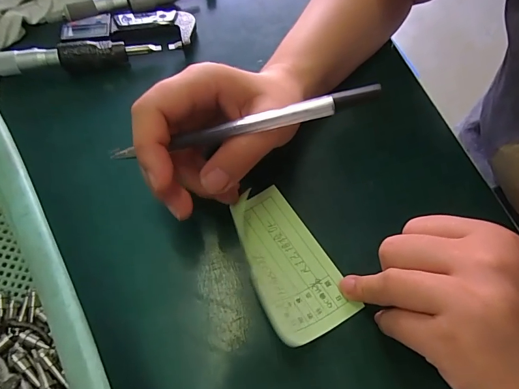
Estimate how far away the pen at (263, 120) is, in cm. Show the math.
Edge pixels: (111, 157), (381, 91)
Physical size parallel to the image plane ≈ 14.6 cm
Size in the image = sqrt((381 - 111)^2 + (157 - 91)^2) = 278 px
Focal length ≈ 370 px
Distance from the camera = focal length * physical size / size in the image = 370 * 14.6 / 278 = 19.4 cm
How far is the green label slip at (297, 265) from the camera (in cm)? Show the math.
Edge pixels: (241, 194), (338, 325)
Physical size parallel to the image plane ≈ 9.6 cm
Size in the image = sqrt((338 - 241)^2 + (325 - 194)^2) = 163 px
Distance from the camera = focal length * physical size / size in the image = 370 * 9.6 / 163 = 21.8 cm
